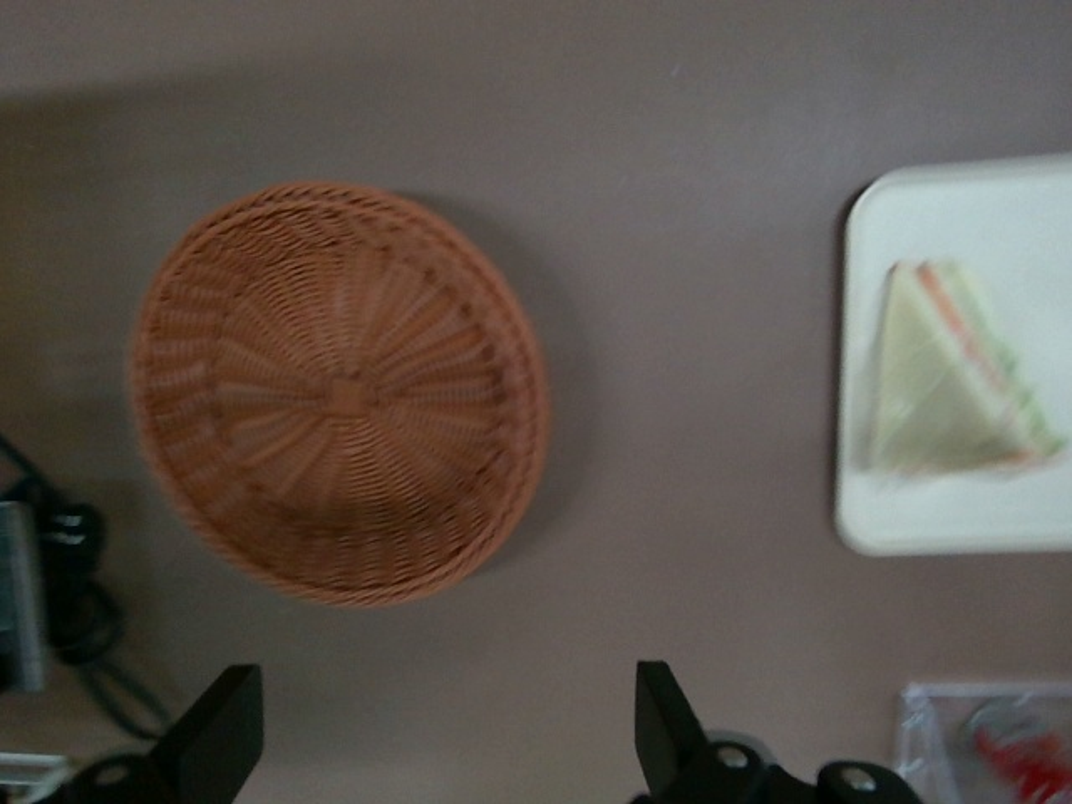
[request] The basket at (340, 381) is where the sandwich has to end up. Which way does it move, left or right?
[reply] left
[request] Is the basket at (340, 381) broader than 47 centimeters?
[reply] Nope.
